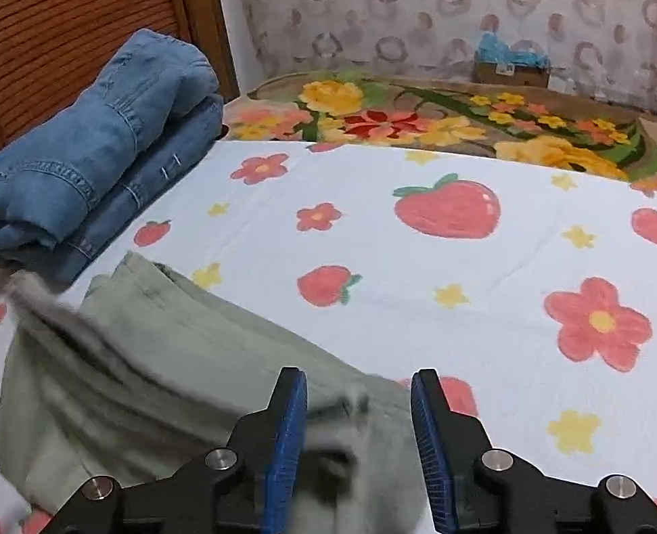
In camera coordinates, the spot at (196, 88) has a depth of 40.4 centimetres.
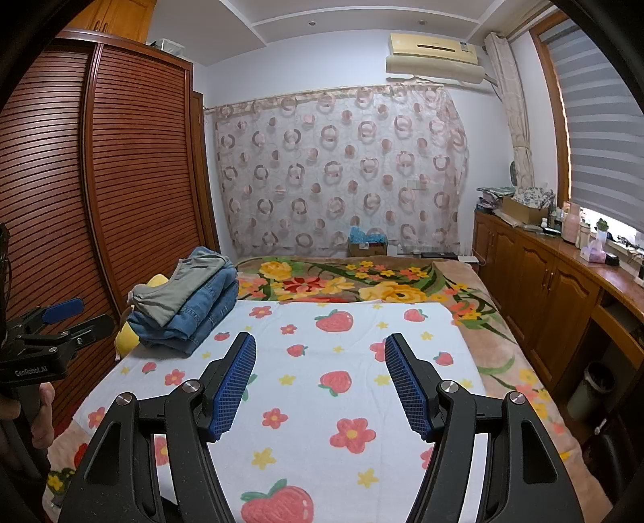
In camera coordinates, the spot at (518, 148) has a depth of 136.8 centimetres.
